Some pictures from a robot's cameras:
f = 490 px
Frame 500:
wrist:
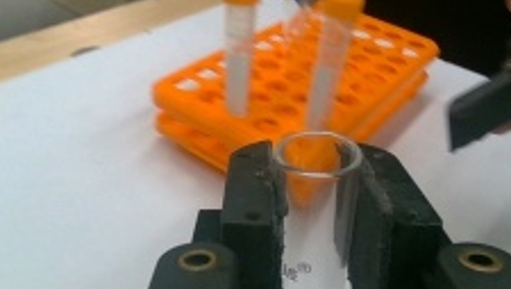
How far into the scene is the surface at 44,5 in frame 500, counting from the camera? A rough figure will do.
215 centimeters.
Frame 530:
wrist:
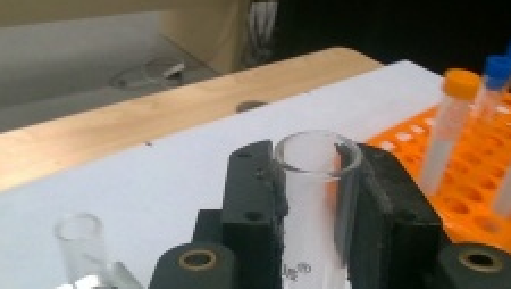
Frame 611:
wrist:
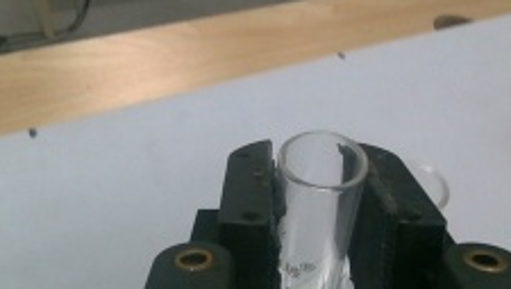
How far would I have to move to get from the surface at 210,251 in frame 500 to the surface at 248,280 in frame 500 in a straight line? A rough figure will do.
1 centimeter.
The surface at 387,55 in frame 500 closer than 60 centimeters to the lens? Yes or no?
Yes.
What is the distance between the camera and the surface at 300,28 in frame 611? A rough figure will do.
40 centimeters.
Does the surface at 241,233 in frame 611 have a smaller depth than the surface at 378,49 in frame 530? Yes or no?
Yes.
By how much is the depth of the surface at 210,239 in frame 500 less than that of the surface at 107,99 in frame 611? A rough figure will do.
23 centimeters.
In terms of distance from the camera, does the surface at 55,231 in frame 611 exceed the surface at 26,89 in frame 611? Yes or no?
No.
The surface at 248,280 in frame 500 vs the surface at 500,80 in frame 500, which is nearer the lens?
The surface at 248,280 in frame 500.
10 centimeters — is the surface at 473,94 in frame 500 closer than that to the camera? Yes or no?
No.
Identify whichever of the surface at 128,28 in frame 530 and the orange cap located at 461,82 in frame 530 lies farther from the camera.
The surface at 128,28 in frame 530.
